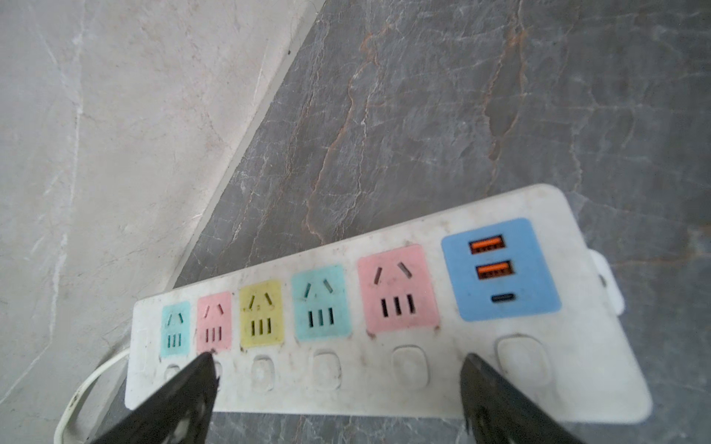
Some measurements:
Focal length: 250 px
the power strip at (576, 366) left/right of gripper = Right.
